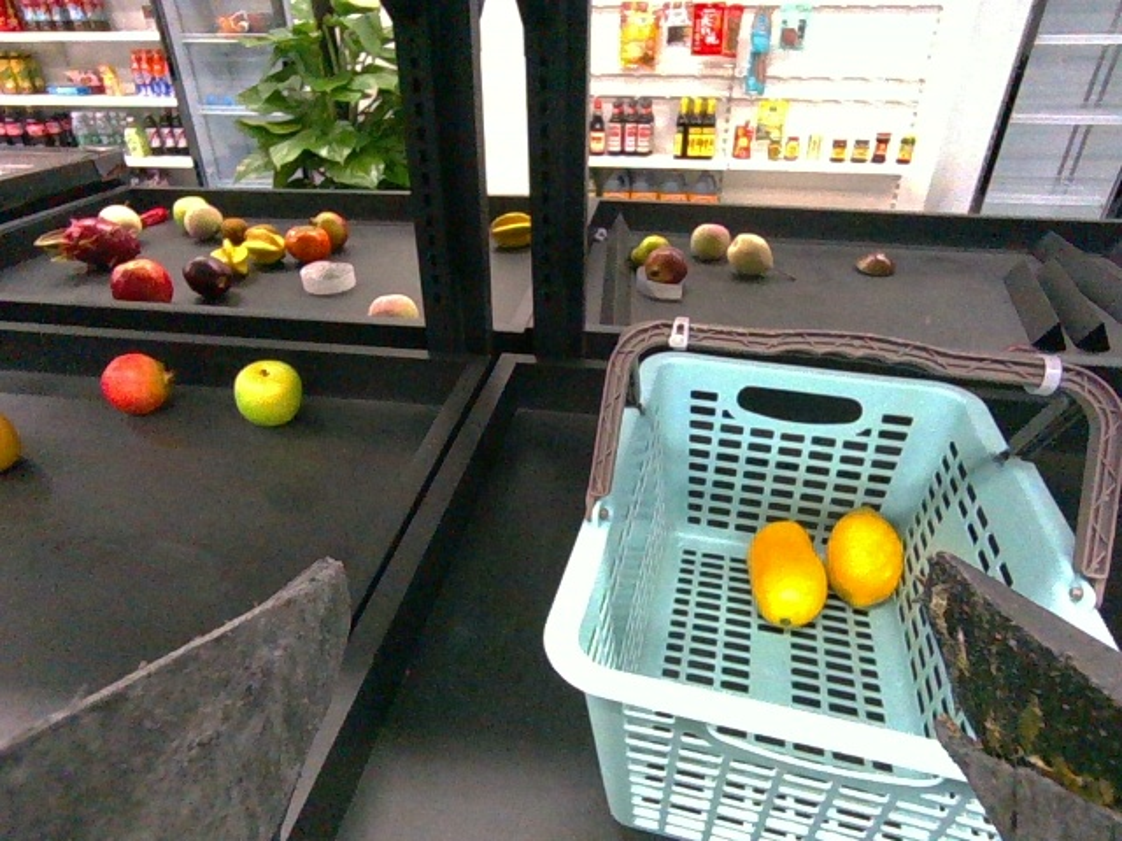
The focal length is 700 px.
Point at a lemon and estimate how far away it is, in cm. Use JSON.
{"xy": [865, 556], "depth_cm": 60.3}
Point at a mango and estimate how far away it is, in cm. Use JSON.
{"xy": [786, 573], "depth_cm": 59.3}
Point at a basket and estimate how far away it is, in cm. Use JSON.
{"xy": [579, 631], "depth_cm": 37.1}
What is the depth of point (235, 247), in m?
1.408
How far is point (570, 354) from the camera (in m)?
0.942
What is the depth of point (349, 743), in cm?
49.3
